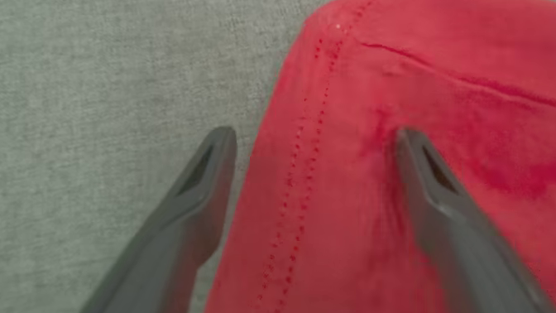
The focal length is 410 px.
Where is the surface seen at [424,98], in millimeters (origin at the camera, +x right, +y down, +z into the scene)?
(43, -17, 115)

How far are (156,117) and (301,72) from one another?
43 mm

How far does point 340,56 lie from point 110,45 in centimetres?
6.8

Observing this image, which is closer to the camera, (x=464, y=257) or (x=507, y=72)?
(x=464, y=257)

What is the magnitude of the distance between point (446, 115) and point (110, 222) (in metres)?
0.097

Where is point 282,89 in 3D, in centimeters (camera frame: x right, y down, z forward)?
(0.1, -2.0, 11.5)

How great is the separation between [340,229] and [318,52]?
0.052 metres

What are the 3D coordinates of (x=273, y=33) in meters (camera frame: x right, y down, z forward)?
(-0.001, -0.038, 0.120)

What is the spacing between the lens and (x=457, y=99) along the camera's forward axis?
0.374 feet

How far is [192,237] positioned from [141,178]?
0.035 meters

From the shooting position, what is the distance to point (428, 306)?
0.321 feet

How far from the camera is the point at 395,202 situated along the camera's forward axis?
10.6 centimetres

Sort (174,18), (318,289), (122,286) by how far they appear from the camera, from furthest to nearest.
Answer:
1. (174,18)
2. (318,289)
3. (122,286)

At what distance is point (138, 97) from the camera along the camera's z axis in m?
0.113

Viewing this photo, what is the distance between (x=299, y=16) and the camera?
0.400 feet

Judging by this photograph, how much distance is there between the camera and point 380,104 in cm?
11.4

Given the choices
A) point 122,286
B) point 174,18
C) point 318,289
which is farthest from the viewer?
point 174,18

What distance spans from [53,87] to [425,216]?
0.342 ft

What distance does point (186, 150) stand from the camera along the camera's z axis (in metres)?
0.109

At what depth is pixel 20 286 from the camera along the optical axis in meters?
0.100

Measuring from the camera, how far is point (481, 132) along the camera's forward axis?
112 millimetres

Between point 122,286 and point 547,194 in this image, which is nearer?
point 122,286
